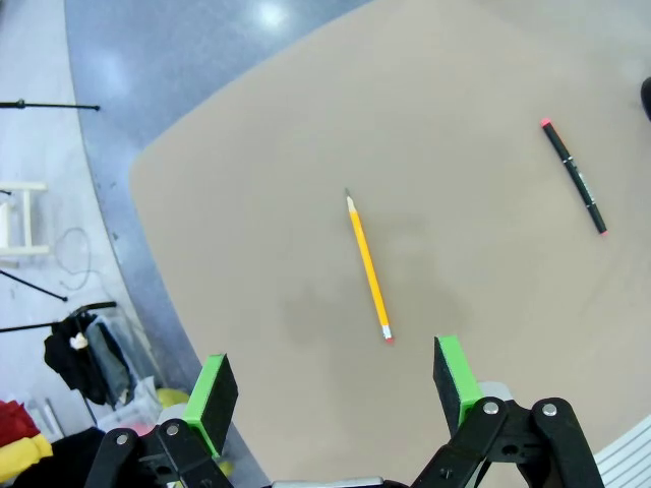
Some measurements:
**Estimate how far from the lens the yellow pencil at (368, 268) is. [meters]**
0.364 m

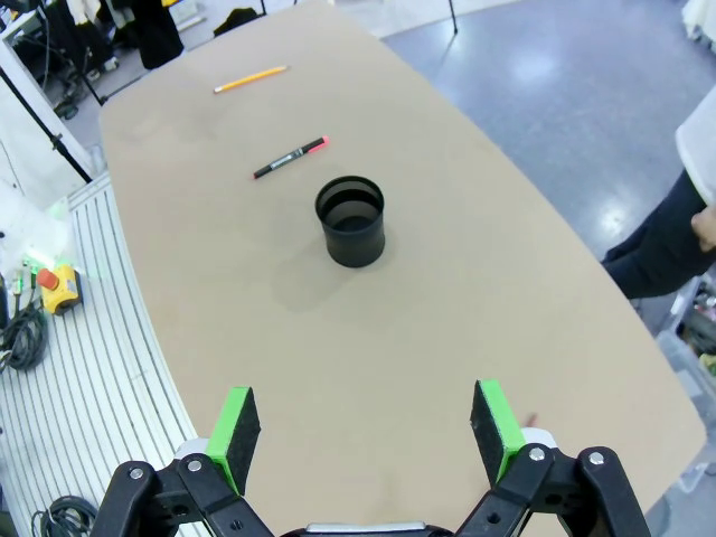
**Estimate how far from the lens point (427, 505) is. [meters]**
0.427 m

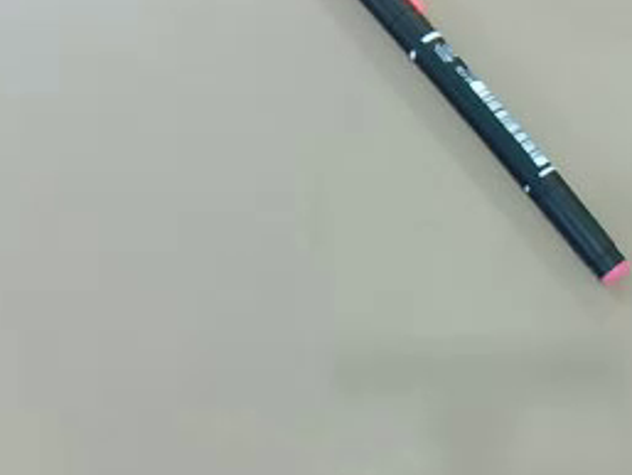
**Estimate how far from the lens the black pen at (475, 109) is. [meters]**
0.251 m

